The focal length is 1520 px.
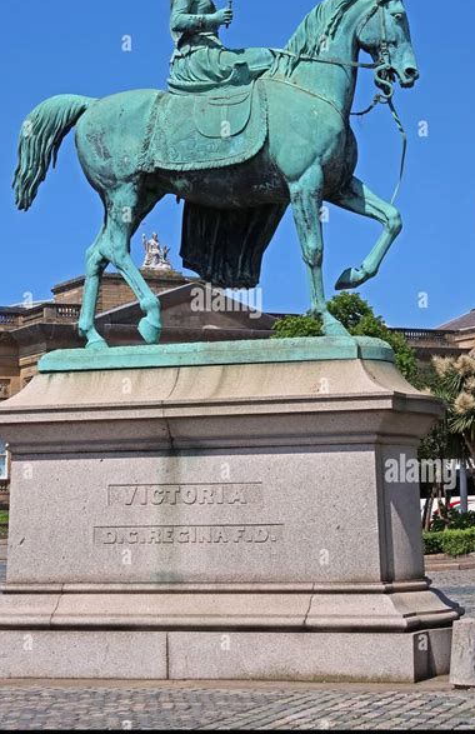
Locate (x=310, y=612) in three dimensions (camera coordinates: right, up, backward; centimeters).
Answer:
(61, -205, -1282)

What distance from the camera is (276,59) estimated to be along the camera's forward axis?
14656mm

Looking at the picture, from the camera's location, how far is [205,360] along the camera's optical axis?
13876 millimetres

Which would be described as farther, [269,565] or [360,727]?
[269,565]

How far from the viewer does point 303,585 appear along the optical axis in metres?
13.0

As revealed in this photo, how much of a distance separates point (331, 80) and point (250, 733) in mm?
6723

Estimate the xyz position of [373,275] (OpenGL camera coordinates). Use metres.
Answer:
(1.28, 0.86, -14.34)

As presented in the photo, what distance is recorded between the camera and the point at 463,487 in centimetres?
6734

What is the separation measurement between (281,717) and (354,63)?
255 inches

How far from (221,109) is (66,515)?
4.07 meters

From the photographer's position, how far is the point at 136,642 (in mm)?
13358

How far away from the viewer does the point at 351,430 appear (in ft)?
42.6

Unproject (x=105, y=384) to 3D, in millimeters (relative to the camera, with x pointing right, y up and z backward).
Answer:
(-1229, -163, -14187)

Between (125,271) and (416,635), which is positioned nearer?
(416,635)

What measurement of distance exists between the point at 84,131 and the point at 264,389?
351 cm

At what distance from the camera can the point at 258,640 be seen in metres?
12.9

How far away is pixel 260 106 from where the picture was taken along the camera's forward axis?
14191mm

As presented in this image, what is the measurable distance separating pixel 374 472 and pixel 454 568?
90.4 ft

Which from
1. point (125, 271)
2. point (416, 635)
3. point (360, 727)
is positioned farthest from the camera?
point (125, 271)

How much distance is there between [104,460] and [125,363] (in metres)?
0.95

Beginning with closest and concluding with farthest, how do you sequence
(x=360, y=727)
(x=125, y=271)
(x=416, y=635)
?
(x=360, y=727)
(x=416, y=635)
(x=125, y=271)

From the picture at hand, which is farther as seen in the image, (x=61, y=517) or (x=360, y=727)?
(x=61, y=517)

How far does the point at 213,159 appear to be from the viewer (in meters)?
14.3
